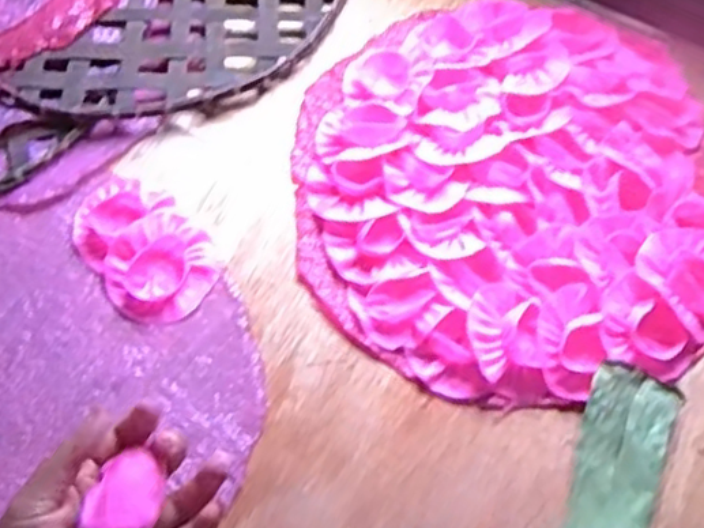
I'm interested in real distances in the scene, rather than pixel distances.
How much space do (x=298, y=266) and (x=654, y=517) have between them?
0.28m

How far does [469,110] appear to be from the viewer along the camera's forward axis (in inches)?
26.13

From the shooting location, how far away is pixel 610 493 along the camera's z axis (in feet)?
1.88

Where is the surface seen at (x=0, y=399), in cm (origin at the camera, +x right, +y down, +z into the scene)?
(-23.6, 9.1, 55.8)

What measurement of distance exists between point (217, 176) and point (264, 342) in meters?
0.14

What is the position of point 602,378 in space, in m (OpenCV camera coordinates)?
(0.164, 0.075, 0.588)

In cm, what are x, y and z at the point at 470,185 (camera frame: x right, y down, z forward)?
(8.5, -5.8, 63.5)

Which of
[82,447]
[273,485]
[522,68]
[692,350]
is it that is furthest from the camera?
[522,68]

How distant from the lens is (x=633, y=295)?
613 mm

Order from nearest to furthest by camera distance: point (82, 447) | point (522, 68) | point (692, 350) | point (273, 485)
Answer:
point (82, 447)
point (273, 485)
point (692, 350)
point (522, 68)

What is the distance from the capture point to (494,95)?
67.0 centimetres

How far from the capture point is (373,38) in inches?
27.91

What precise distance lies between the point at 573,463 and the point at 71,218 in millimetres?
389

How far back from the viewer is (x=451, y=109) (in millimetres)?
664

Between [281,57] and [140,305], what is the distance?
0.769 ft

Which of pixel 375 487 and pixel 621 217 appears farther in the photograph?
pixel 621 217

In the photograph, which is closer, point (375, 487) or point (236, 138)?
point (375, 487)

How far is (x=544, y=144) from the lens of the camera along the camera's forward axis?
0.66 metres

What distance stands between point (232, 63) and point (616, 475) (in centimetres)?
41.2

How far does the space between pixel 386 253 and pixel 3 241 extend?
281mm

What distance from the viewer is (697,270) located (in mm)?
619

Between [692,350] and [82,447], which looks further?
[692,350]

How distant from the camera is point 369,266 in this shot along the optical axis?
0.62 metres
